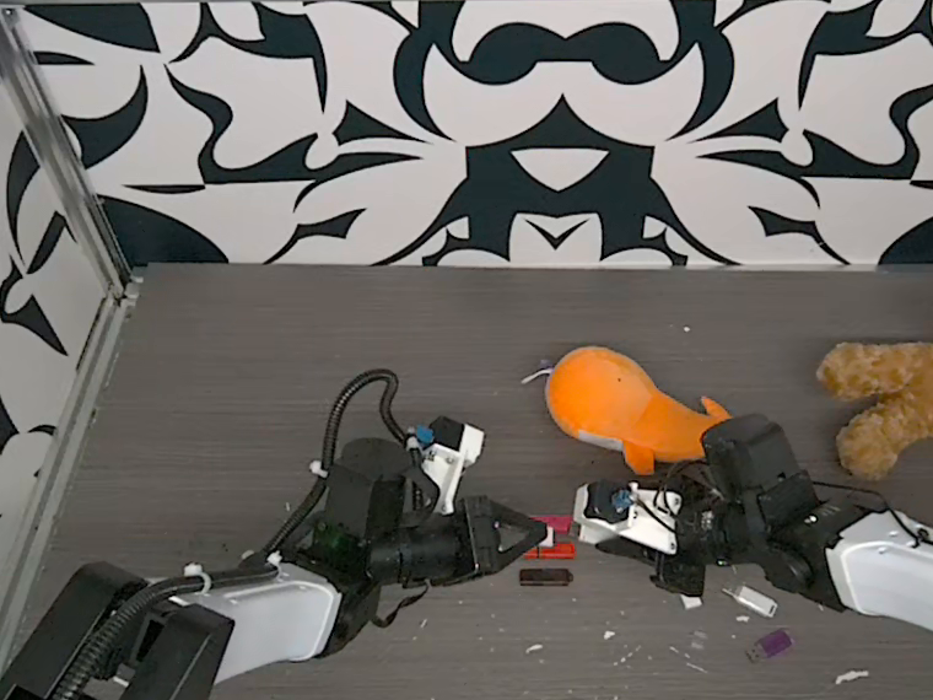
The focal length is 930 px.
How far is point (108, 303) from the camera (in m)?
1.258
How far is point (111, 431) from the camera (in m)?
1.110
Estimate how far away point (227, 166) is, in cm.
113.9
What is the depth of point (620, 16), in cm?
99.3
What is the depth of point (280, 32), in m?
0.999
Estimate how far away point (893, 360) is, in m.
1.025
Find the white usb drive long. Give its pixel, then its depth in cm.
(749, 598), 93.4 cm
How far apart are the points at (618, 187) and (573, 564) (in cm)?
47.9
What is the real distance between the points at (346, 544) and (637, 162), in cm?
63.5
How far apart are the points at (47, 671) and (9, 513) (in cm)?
63.2
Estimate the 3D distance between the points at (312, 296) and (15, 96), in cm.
40.0
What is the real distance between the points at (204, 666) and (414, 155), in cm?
77.3
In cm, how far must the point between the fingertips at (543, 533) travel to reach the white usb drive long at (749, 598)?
23.1
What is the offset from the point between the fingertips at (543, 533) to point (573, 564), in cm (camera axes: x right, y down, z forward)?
3.5, 4.8, 9.2
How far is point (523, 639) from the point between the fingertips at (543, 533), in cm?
12.3
